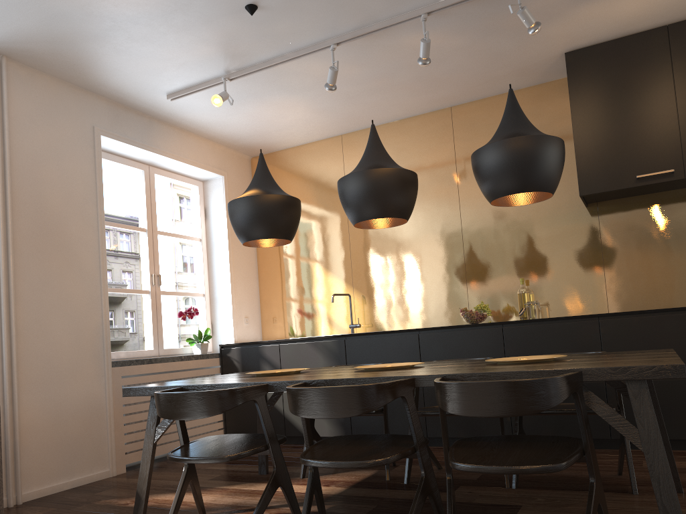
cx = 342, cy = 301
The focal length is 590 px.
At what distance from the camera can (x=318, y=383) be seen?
249 cm

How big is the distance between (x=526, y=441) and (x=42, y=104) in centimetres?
373

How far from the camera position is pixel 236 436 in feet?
9.39

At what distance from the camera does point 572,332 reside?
13.0 feet

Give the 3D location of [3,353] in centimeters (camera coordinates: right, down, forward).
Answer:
(-204, 31, 356)

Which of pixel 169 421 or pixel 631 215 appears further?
pixel 631 215

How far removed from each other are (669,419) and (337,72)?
10.1ft

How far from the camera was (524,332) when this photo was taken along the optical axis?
13.5ft

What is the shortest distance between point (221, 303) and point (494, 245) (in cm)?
256

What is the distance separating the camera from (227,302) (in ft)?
18.4

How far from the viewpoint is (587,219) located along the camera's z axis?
4600mm

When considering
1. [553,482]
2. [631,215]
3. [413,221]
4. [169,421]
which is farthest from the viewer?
[413,221]

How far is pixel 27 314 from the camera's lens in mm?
3746

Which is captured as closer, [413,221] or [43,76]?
[43,76]

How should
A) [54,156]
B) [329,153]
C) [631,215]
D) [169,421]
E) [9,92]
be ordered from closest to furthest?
[169,421]
[9,92]
[54,156]
[631,215]
[329,153]

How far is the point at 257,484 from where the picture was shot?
362 cm

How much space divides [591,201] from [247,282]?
318 centimetres

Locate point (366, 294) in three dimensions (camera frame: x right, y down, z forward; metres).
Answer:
(0.22, -0.06, 5.45)

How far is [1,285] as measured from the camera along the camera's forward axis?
11.8 feet

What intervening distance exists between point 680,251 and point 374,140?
105 inches

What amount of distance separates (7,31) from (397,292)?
3418 mm

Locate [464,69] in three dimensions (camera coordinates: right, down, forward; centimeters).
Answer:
(91, -174, 442)

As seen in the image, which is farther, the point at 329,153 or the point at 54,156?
the point at 329,153
